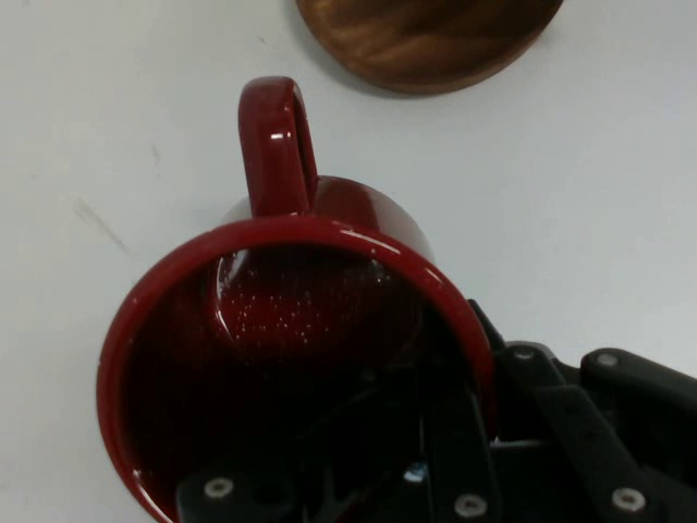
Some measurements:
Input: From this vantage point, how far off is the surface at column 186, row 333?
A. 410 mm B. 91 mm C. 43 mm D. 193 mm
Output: D.
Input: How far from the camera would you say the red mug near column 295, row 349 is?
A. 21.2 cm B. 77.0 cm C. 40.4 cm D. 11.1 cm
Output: A.
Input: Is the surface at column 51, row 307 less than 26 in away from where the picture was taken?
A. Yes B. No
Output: A.
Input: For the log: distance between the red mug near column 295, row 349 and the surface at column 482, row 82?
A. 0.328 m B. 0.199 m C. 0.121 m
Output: B.
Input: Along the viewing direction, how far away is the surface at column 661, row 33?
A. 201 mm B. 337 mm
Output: B.
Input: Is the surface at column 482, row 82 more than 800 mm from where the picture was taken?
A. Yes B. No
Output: B.
